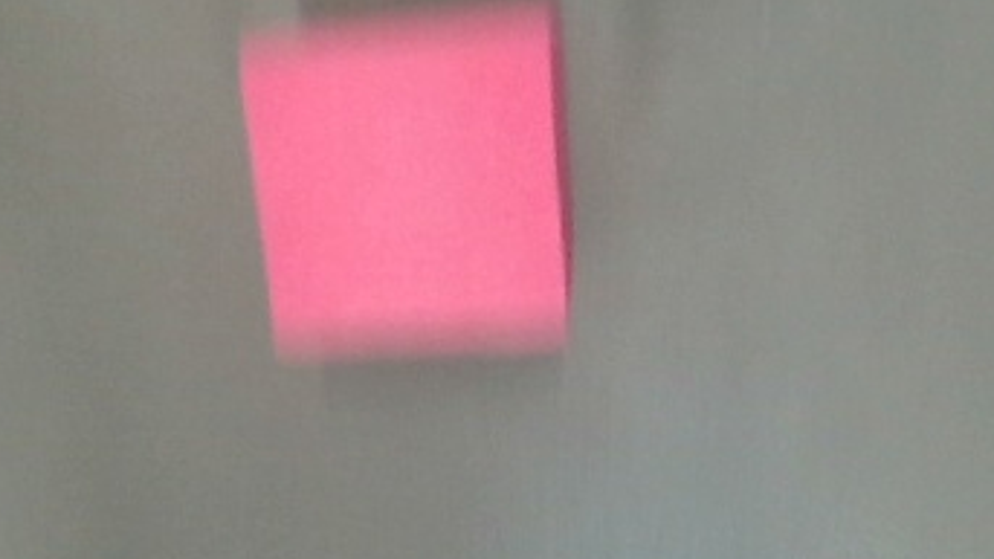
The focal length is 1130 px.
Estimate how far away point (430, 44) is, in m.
0.216
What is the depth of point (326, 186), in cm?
22.7
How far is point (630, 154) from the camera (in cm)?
27.4
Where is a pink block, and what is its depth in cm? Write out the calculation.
Location: (401, 128)
Opposite edges: (255, 189), (559, 175)
Size in pixels = √((559 - 255)² + (189 - 175)²) = 304 px
Real size ≈ 6.1 cm
Depth = focal length × real size / size in pixels = 1130 × 6.1 / 304 = 22.7 cm
